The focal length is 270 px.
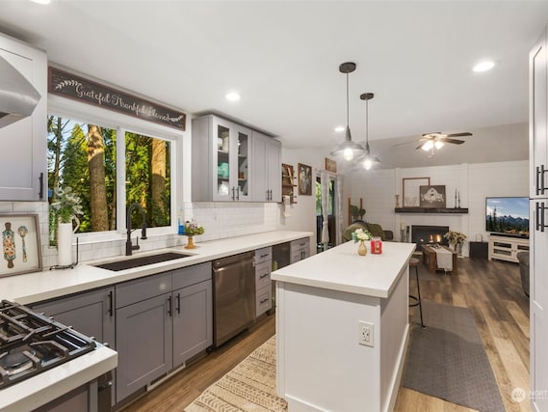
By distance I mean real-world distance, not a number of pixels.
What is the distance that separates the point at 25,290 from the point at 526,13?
3.13m

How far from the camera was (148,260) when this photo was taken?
2539 millimetres

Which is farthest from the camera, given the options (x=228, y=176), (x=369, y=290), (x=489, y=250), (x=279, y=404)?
(x=489, y=250)

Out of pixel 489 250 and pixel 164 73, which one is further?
pixel 489 250

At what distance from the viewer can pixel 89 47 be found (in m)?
1.86

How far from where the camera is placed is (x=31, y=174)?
1.71 metres

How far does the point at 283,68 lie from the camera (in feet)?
7.07

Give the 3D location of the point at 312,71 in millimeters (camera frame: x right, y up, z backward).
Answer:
(311, 1080, -2218)

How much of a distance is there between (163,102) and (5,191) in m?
1.65

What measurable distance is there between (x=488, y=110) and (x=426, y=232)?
5.45 m

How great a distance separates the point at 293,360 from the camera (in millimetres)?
1866

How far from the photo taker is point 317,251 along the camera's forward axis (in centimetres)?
645

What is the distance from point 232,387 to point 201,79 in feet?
8.19

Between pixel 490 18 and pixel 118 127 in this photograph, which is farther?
pixel 118 127

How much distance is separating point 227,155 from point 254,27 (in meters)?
1.79

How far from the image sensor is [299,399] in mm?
1821

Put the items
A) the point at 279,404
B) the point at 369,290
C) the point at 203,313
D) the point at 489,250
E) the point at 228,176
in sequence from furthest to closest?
the point at 489,250 > the point at 228,176 > the point at 203,313 > the point at 279,404 > the point at 369,290

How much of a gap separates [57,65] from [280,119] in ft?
7.15

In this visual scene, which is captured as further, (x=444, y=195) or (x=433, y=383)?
(x=444, y=195)

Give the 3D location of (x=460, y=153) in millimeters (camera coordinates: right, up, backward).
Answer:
(4813, 1339, -7069)

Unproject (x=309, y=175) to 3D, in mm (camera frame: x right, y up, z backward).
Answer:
(761, 657, -5862)

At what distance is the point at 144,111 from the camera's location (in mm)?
2684

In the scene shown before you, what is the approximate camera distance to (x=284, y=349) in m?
1.91
